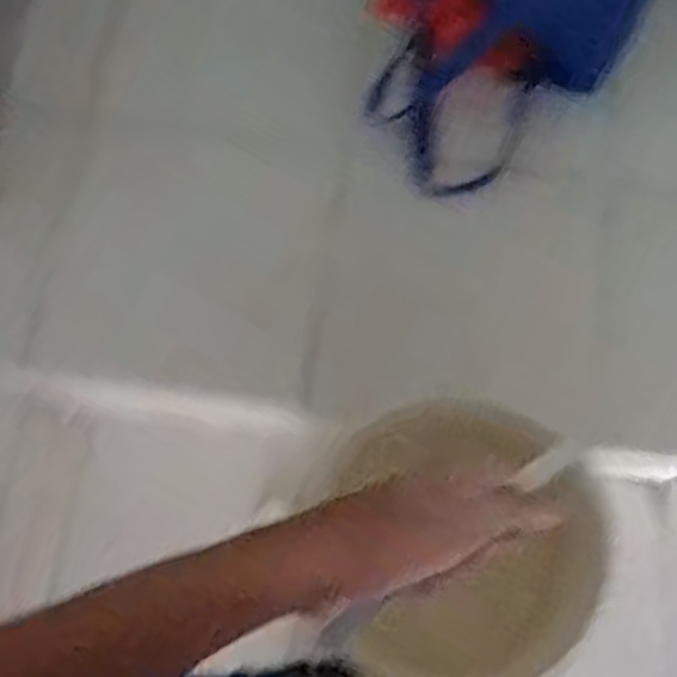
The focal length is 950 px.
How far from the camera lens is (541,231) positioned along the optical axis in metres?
1.095

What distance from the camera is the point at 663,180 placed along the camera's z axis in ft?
3.466

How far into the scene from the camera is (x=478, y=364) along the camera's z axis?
109.8 centimetres

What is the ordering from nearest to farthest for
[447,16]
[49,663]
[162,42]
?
[49,663]
[447,16]
[162,42]

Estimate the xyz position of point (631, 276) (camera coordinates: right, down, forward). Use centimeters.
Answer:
(34.0, -7.2, 107.6)

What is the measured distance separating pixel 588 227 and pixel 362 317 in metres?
0.285

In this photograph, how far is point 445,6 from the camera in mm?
1065

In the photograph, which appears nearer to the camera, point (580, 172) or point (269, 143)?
point (580, 172)

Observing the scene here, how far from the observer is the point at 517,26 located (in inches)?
42.20

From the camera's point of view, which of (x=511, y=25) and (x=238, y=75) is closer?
(x=511, y=25)

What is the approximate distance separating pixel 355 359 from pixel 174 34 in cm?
59.0

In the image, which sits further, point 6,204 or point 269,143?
point 269,143

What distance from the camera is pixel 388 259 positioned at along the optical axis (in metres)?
1.104

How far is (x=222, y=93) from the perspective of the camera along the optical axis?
138.4cm

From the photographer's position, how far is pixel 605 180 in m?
1.078

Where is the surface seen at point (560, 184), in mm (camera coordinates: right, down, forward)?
(262, -181, 1090)

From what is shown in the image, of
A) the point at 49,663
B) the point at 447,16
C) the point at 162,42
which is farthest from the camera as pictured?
the point at 162,42

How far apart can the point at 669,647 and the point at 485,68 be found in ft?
2.398

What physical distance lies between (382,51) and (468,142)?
0.146m

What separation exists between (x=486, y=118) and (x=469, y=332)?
25.3 centimetres

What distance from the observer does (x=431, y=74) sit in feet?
3.562

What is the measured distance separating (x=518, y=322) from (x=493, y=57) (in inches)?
12.32

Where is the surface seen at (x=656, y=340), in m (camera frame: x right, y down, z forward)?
(0.366, 0.003, 1.073)
